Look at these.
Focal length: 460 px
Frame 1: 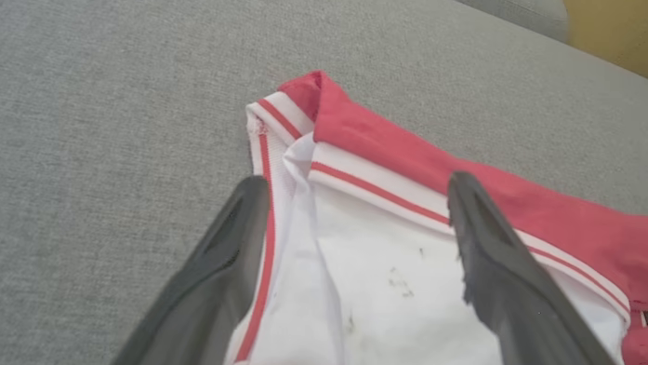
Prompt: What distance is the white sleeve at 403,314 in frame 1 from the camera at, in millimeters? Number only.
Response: 171

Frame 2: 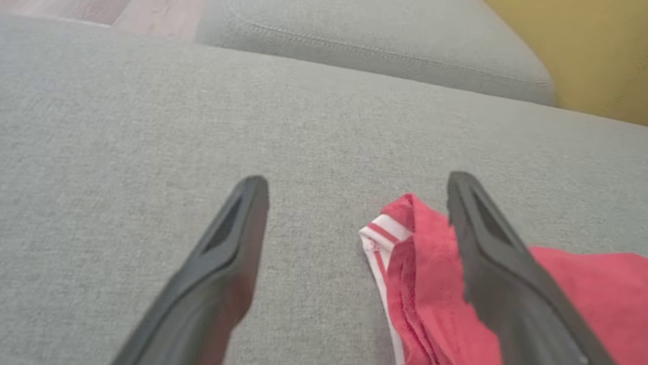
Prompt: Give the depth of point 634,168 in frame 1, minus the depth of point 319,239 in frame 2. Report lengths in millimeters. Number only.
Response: 63

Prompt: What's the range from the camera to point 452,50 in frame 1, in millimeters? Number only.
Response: 332

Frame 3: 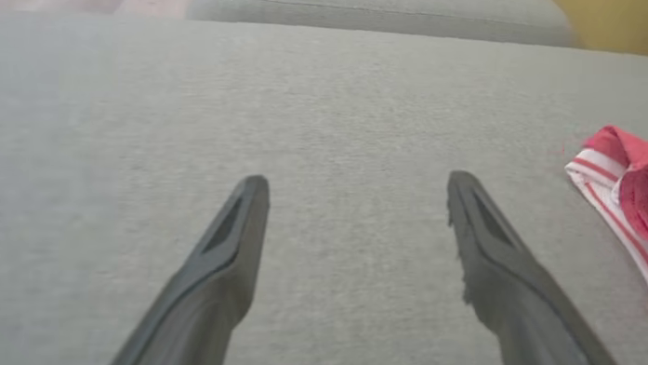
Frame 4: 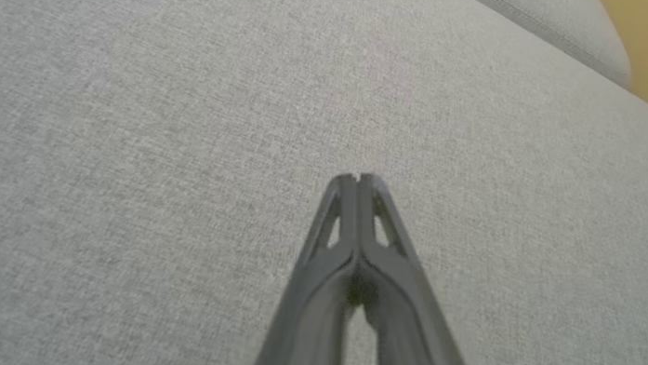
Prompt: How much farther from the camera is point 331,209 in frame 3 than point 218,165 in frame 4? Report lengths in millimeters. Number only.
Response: 42

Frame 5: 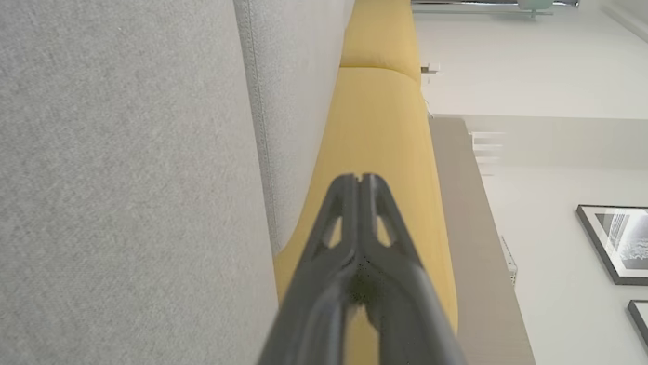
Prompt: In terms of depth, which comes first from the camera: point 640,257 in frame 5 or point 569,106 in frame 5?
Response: point 640,257 in frame 5

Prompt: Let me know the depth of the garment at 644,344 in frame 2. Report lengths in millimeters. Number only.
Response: 203

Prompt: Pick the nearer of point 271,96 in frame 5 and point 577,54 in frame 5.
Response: point 271,96 in frame 5

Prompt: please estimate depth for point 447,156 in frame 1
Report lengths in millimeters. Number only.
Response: 222

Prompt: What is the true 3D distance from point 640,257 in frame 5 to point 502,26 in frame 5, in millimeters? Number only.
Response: 1988

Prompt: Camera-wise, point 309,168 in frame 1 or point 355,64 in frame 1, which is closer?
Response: point 309,168 in frame 1

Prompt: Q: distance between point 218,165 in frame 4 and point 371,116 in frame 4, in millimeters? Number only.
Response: 87

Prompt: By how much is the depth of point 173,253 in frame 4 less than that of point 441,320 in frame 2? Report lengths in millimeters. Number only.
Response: 40

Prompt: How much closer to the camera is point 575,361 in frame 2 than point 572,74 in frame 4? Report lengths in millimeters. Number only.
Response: 336

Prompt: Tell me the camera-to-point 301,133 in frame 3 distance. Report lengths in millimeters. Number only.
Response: 268

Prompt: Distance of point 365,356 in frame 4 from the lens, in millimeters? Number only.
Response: 166

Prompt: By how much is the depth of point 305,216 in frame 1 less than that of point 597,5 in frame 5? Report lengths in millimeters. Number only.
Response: 3167

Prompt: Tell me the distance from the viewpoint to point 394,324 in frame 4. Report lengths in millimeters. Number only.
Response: 70

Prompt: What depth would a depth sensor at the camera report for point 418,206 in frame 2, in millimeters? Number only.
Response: 247

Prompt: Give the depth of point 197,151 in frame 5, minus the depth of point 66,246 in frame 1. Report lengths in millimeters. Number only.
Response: 147

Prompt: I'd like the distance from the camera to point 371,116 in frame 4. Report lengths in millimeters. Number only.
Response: 234

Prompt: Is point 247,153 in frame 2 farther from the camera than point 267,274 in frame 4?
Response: Yes

